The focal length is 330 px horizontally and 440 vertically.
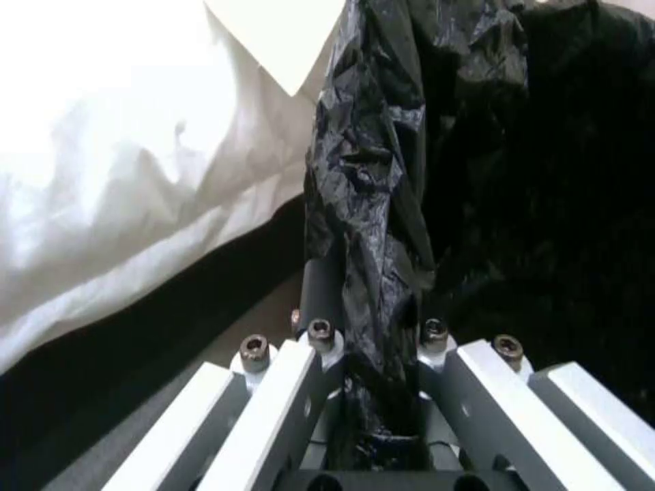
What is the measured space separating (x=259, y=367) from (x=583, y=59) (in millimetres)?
182

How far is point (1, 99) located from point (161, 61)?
117 millimetres

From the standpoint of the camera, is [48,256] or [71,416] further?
[71,416]

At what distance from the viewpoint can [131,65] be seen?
0.283 metres

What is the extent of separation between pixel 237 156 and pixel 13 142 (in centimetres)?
18.4

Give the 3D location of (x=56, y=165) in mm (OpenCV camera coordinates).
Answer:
(-201, -47, 242)

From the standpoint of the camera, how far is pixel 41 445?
310 millimetres

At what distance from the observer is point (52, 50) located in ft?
0.798

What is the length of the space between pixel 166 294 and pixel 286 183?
183 mm

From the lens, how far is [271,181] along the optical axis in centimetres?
43.3

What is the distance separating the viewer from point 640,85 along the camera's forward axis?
0.518 feet

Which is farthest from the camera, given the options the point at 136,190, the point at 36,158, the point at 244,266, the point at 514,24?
the point at 244,266

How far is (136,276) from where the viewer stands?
313mm

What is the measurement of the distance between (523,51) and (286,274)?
1.564ft

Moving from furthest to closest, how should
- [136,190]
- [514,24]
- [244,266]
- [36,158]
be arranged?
1. [244,266]
2. [136,190]
3. [36,158]
4. [514,24]

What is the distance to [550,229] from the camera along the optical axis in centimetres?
19.9

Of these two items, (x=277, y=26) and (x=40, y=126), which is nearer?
(x=40, y=126)

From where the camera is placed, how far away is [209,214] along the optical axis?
1.206 feet

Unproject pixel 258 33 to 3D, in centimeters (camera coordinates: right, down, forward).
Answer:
(-6.7, -15.2, 30.9)

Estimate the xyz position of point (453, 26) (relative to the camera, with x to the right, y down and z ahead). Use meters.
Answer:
(0.052, -0.071, 0.142)

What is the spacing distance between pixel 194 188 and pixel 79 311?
12.6cm

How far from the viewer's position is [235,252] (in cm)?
45.6

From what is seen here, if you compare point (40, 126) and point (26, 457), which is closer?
point (40, 126)
